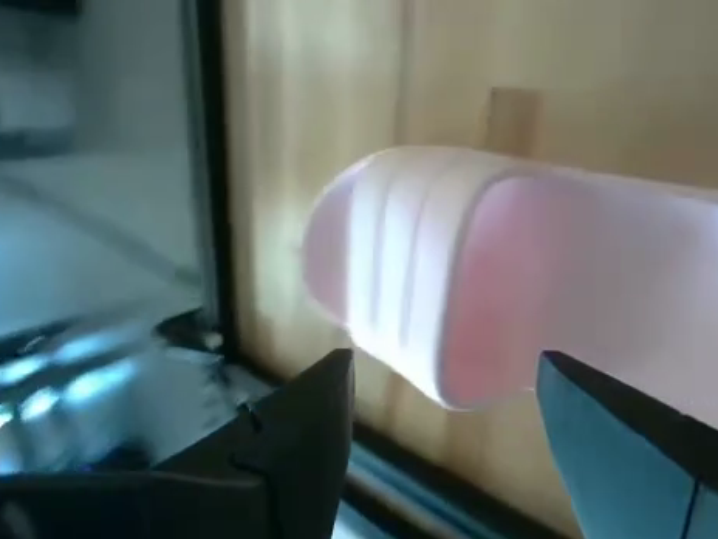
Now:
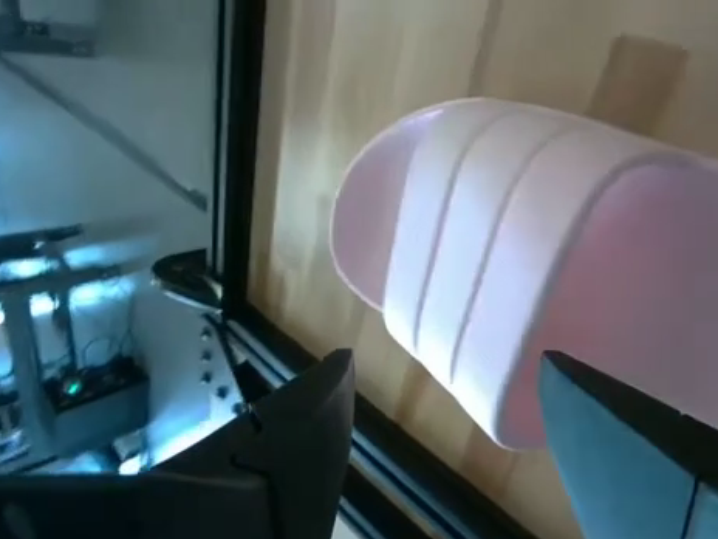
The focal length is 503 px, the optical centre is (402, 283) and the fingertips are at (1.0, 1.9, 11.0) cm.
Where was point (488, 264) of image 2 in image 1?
[413, 273]
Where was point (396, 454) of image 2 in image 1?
[386, 455]
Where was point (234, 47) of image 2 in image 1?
[204, 133]
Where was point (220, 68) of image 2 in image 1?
[195, 153]
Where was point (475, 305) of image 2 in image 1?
[410, 301]
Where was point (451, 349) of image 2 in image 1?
[399, 338]
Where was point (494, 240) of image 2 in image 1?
[414, 250]
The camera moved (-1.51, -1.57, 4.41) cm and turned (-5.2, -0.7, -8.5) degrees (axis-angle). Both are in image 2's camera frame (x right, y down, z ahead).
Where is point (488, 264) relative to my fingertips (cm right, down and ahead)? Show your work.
In image 1: (413, 273)
Lens distortion: small
With the camera's turn undone = (413, 273) rotated by (5.2, 0.7, 8.5) degrees = (424, 229)
Parallax in x = 424 - 488 = -64 px
Pixels from centre = 424 - 402 = 22 px
Depth = (focal length * move right - pixels from centre * move ahead) / parallax = (503 * (-1.51) - 22 * 4.41) / (-64) = (-759.53 - 97.02) / (-64) = -856.55 / (-64) = 13.4 cm
Right of the camera = (x - centre x) * depth / focal length = (488 - 402) * 13.4 / 503 = 2.3 cm
Down from the camera = (y - centre y) * depth / focal length = (264 - 283) * 13.4 / 503 = -0.5 cm
From the fingertips = (right, down, depth) - fingertips = (2.3, -0.5, 13.4) - (1.0, 1.9, 11.0) = (1.3, -2.4, 2.4) cm
Would the fingertips close on that exact spot? no
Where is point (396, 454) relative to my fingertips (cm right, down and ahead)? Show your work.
In image 1: (386, 455)
Lens distortion: small
With the camera's turn undone = (386, 455) rotated by (5.2, 0.7, 8.5) degrees = (371, 402)
Parallax in y = 402 - 454 = -52 px
Pixels from centre = 402 - 283 = 119 px
Depth = (focal length * move down - pixels from centre * move ahead) / parallax = (503 * (-1.57) - 119 * 4.41) / (-52) = (-789.71 - 524.79) / (-52) = -1314.5 / (-52) = 25.3 cm
Right of the camera = (x - centre x) * depth / focal length = (396 - 402) * 25.3 / 503 = -0.3 cm
Down from the camera = (y - centre y) * depth / focal length = (454 - 283) * 25.3 / 503 = 8.6 cm
From the fingertips = (right, down, depth) - fingertips = (-0.3, 8.6, 25.3) - (1.0, 1.9, 11.0) = (-1.3, 6.7, 14.3) cm
Would the fingertips close on that exact spot? no
